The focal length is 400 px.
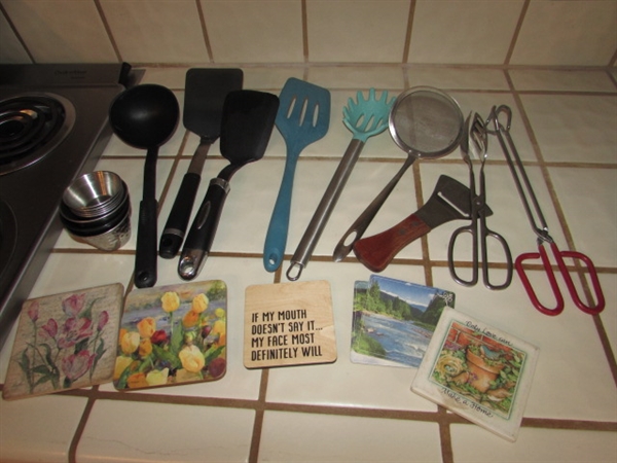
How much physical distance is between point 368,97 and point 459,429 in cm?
50

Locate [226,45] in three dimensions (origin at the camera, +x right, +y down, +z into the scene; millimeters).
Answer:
(-145, -330, 713)

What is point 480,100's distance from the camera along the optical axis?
67 cm

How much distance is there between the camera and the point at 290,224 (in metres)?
0.54

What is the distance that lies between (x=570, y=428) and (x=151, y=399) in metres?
0.43

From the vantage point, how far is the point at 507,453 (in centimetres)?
39

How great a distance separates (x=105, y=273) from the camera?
0.52 metres

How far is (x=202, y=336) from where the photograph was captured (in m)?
0.45

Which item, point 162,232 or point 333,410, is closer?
point 333,410

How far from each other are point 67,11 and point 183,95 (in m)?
0.23

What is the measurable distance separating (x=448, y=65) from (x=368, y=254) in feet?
1.42

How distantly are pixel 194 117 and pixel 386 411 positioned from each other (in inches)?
19.6

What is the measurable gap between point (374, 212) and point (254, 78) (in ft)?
1.19

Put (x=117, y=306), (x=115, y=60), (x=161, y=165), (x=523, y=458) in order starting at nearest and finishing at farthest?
(x=523, y=458)
(x=117, y=306)
(x=161, y=165)
(x=115, y=60)

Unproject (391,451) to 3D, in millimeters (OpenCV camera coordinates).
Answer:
(81, 215, 393)

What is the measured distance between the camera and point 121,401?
428 mm

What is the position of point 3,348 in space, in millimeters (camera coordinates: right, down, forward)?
(-353, 135, 464)

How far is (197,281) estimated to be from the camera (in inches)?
19.3

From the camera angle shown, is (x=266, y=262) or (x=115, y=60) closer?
(x=266, y=262)

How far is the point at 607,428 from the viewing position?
401 mm

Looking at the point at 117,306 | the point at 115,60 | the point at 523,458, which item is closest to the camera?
the point at 523,458

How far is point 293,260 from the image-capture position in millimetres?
494

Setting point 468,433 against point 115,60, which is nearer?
point 468,433
